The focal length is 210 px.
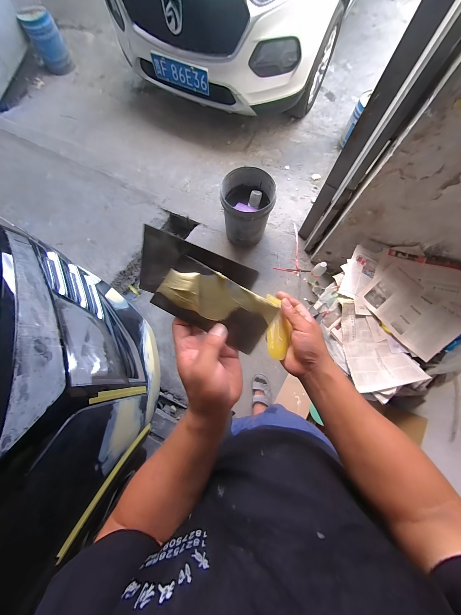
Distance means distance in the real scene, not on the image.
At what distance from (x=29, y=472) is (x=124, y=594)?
344 mm

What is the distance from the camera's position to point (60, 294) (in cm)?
57.3

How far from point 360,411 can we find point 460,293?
1.081 metres

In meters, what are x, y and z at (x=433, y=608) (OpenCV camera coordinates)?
(0.139, 0.206, 0.147)

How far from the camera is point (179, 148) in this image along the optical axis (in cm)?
187.0

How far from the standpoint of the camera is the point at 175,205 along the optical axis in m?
1.626

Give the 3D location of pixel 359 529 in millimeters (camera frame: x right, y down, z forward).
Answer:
(130, 223, 216)

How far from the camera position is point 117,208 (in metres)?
1.649

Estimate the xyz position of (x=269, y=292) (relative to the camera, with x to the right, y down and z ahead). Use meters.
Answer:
(0.232, -0.089, 1.285)

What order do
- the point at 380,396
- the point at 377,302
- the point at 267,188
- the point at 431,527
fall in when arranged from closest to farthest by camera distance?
the point at 431,527
the point at 380,396
the point at 377,302
the point at 267,188

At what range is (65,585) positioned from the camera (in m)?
0.212

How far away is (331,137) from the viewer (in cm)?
209.2

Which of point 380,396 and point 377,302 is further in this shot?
point 377,302

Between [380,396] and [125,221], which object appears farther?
[125,221]

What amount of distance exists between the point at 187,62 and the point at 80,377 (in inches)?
83.12

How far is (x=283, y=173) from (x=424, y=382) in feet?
6.077

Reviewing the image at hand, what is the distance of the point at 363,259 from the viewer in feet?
3.468

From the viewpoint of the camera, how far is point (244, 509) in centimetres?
25.9

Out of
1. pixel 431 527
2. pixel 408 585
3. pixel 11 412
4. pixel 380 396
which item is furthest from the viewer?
pixel 380 396

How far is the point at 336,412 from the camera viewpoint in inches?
11.97

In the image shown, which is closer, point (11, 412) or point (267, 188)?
point (11, 412)

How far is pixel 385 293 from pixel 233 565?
1.128 m

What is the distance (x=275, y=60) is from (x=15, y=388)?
2.161 m
